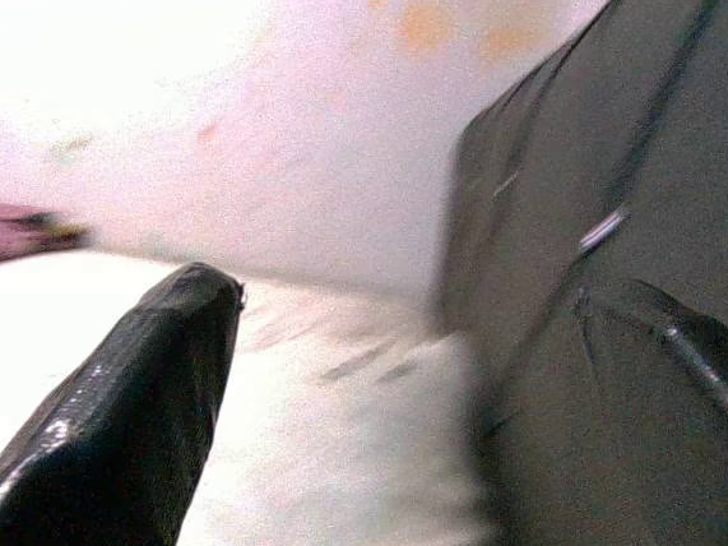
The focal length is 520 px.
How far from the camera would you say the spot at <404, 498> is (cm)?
33.0
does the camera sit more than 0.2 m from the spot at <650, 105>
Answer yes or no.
Yes.
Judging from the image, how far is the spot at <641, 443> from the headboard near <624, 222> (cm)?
20.0
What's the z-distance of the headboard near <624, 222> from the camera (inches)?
10.1
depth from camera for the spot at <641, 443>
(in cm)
8.2
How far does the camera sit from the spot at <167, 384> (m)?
0.067
